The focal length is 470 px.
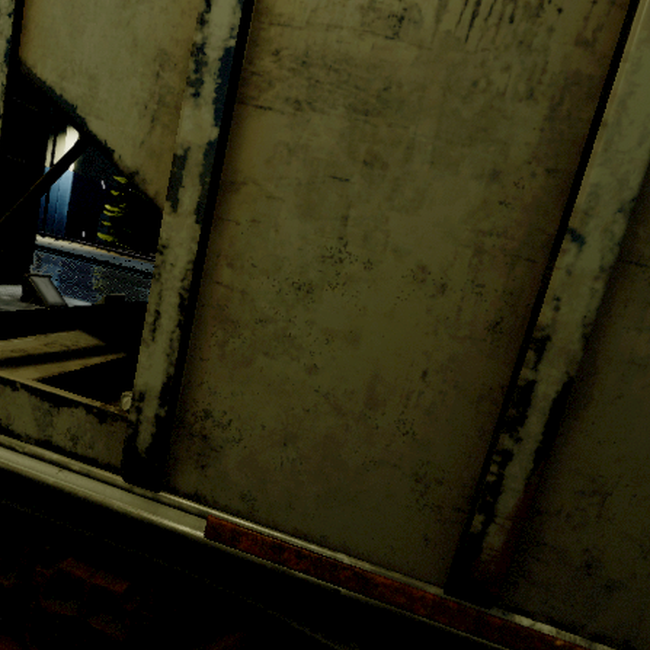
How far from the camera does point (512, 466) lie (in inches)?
54.2

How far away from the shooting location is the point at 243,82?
1.46m

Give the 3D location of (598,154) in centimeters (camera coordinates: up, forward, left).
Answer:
(43, 128, -69)

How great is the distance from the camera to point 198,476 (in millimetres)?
1608

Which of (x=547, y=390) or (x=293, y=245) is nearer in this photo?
(x=547, y=390)

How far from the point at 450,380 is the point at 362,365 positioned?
27 centimetres

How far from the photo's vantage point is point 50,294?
413cm

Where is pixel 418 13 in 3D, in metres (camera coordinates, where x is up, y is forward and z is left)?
(0.88, 1.38, -0.26)

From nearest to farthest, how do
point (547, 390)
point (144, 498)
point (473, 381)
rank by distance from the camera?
point (547, 390)
point (473, 381)
point (144, 498)

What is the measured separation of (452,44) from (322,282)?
0.76 m

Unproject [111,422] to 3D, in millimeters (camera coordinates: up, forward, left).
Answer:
(-361, 1639, 793)

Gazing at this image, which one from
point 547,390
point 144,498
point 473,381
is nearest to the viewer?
point 547,390

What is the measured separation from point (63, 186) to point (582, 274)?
40107 millimetres

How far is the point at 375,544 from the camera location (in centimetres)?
154

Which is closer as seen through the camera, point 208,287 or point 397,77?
point 397,77

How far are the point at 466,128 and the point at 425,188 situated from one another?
19 cm

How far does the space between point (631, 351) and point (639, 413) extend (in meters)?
0.18

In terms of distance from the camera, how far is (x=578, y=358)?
133 cm

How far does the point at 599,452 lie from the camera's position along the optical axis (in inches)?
55.8

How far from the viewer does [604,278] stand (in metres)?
1.30

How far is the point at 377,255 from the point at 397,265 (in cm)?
7

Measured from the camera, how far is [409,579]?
1.53 meters
